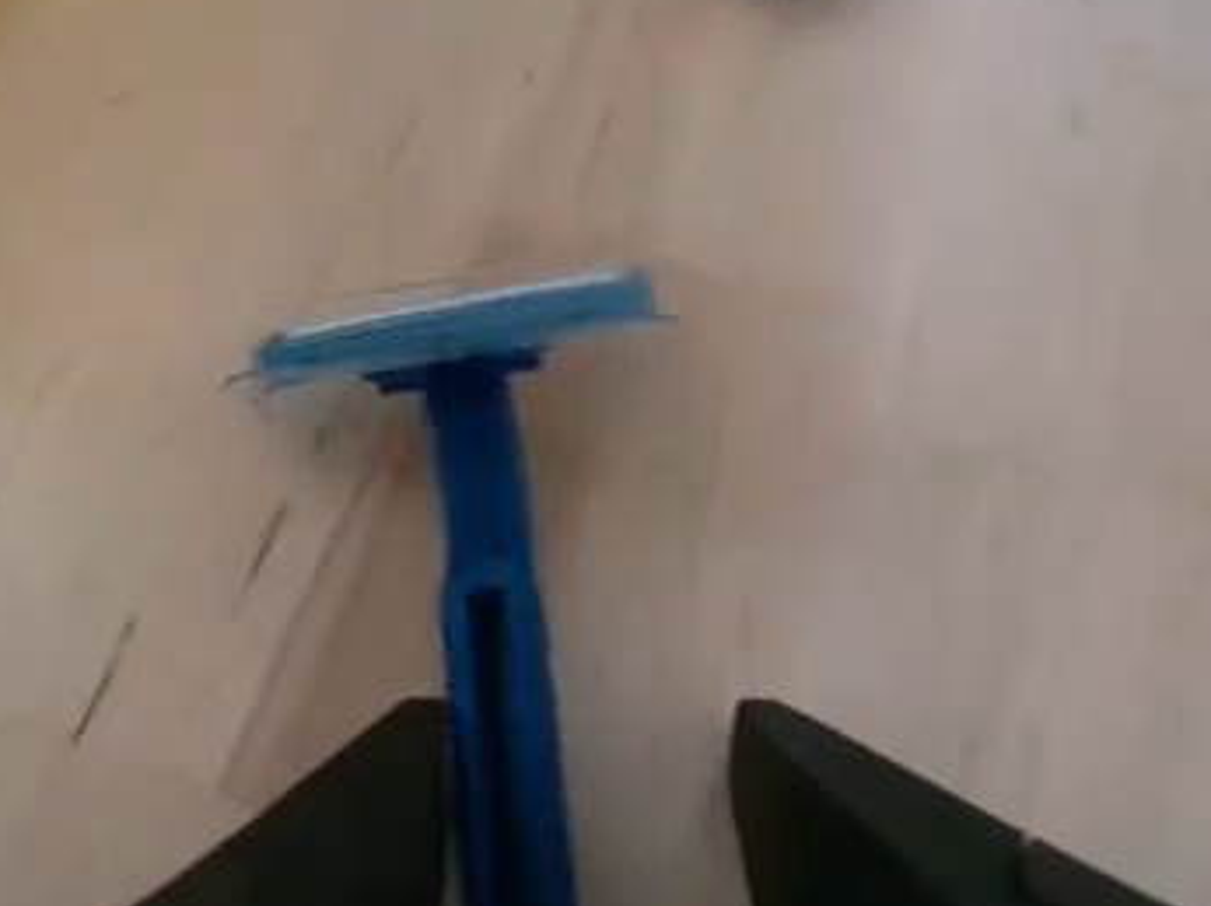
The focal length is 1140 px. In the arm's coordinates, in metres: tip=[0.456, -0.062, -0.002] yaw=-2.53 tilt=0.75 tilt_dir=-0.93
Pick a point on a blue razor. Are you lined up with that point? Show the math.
Blue razor: pixel (491, 589)
Where the gripper would land if lowered vertically: (596, 761)
Offset right in the image: about -0.010 m
Offset up in the image: about 0.015 m
Image right, in the arm's axes = (cos(yaw), sin(yaw)) = (cos(-2.53), sin(-2.53)) = (-0.819, -0.574)
Image up, in the arm's axes = (-sin(yaw), cos(yaw)) = (0.574, -0.819)
Move = offset right * image right + offset up * image up = -0.010 * (-0.819, -0.574) + 0.015 * (0.574, -0.819) = (0.017, -0.007) m
Target = tip + move = (0.456, -0.062) + (0.017, -0.007) = (0.473, -0.069) m
Length of the move = sqrt(0.017^2 + (-0.007)^2) = 0.018 m
Lined up (within 0.02 m)? 0.018 < 0.02, so yes
